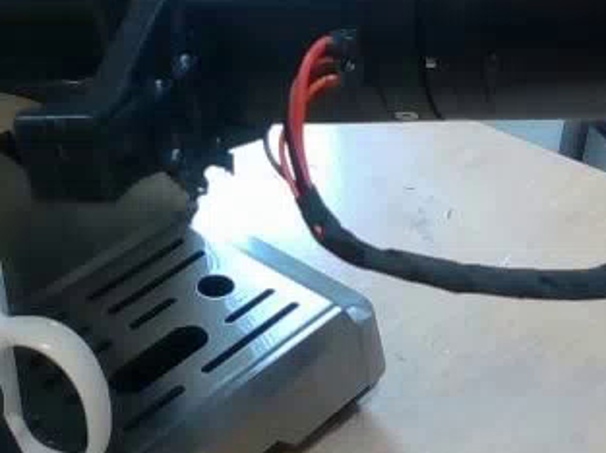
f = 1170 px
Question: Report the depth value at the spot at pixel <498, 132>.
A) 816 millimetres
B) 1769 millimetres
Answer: A) 816 millimetres

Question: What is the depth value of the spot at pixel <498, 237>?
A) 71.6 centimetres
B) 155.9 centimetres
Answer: A) 71.6 centimetres

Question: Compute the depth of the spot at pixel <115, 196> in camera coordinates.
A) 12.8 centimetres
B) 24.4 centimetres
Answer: B) 24.4 centimetres

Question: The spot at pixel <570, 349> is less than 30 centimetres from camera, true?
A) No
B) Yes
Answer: A) No

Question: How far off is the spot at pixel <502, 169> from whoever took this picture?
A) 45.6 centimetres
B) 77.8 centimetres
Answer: B) 77.8 centimetres

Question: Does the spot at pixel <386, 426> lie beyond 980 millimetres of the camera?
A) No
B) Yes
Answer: A) No

